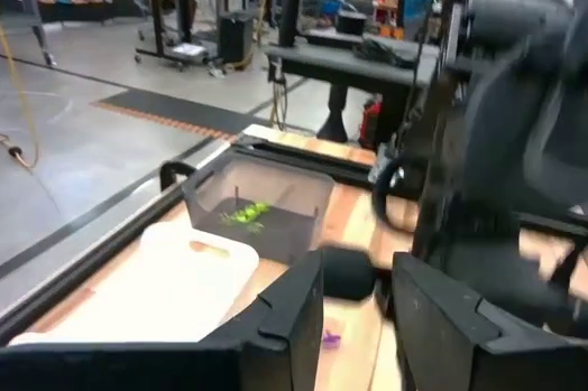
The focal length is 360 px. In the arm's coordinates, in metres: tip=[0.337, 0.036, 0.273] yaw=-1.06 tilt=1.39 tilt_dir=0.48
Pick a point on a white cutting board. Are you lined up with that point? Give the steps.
White cutting board: at (177, 284)
Going straight down, the gripper lands: below the picture
Offset right in the picture ≈ -0.160 m
Offset up in the picture ≈ 0.251 m
Picture right, in the arm's axes = (cos(yaw), sin(yaw)) = (cos(-1.06), sin(-1.06)) = (0.489, -0.872)
Picture up, in the arm's axes = (-sin(yaw), cos(yaw)) = (0.872, 0.489)
Move = offset right × picture right + offset up × picture up = -0.160 × (0.489, -0.872) + 0.251 × (0.872, 0.489) = (0.141, 0.262) m
New position = tip + move = (0.337, 0.036) + (0.141, 0.262) = (0.478, 0.298) m
Distance to move = √(0.141² + 0.262²) = 0.298 m
Lined up (within 0.02 m)? 0.298 ≥ 0.02, so no
